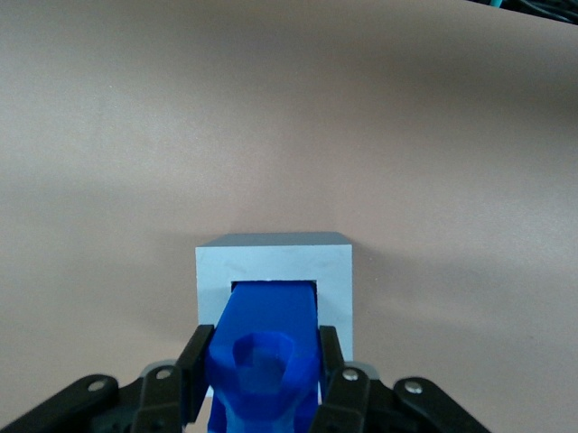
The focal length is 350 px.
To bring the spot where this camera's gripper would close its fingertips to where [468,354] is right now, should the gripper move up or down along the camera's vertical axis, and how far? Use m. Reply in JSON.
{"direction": "down", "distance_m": 0.057}

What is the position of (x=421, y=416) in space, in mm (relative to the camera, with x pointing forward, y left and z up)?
(89, -33, -52)

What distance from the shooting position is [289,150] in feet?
0.90

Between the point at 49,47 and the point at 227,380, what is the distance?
0.985ft

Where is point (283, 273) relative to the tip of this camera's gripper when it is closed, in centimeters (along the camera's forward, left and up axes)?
(4.0, -0.4, 2.2)

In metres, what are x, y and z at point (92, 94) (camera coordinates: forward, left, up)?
(0.275, 0.160, 0.098)

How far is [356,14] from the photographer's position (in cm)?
27.0

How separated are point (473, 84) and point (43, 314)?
0.39 meters

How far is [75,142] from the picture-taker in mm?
277

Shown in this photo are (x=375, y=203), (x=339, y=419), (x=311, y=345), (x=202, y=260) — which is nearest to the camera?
(x=339, y=419)

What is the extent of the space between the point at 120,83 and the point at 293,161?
0.498 ft

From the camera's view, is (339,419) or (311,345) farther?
(311,345)

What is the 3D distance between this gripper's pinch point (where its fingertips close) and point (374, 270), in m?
0.14

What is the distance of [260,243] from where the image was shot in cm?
21.2

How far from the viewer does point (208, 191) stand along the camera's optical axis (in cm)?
27.6

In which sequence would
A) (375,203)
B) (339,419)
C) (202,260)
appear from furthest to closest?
(375,203)
(202,260)
(339,419)

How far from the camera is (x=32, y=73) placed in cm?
27.5

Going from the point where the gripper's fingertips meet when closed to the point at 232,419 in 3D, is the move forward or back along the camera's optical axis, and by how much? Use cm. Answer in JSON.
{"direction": "back", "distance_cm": 3.9}

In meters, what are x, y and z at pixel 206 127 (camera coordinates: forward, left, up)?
(0.275, 0.069, 0.071)

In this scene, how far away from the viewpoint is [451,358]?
277 millimetres

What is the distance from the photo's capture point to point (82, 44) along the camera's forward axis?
27.4cm

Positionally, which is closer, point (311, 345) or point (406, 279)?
point (311, 345)

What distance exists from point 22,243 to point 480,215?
369 millimetres

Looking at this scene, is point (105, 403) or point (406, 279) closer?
point (105, 403)

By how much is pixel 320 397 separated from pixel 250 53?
245mm

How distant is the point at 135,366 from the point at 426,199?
0.27 meters

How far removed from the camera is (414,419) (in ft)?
0.30
